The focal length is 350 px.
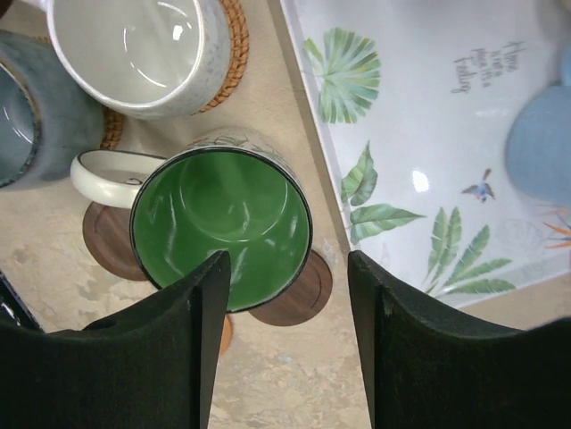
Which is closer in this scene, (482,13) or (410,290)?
(410,290)

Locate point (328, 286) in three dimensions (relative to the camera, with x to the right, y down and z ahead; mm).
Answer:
(36, 65, 339)

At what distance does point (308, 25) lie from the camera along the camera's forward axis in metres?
0.26

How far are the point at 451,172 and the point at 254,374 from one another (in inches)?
11.17

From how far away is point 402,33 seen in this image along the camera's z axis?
0.880 ft

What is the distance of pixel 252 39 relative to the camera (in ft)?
0.88

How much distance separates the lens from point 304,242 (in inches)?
8.09

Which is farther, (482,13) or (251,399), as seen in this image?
(251,399)

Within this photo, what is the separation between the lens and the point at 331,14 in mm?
261

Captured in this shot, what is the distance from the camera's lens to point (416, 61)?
27.6cm

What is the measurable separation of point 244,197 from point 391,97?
0.15 metres

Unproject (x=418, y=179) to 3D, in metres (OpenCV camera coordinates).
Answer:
(0.113, -0.035, 0.310)

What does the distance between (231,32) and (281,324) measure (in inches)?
10.37

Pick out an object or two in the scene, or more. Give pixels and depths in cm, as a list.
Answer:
- green cup [210,219]: 29.8 cm
- dark coaster [302,293]: 34.0 cm

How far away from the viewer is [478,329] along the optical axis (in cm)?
6.6

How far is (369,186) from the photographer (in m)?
0.31

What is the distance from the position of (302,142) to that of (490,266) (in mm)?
228

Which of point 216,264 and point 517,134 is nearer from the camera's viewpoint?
point 216,264
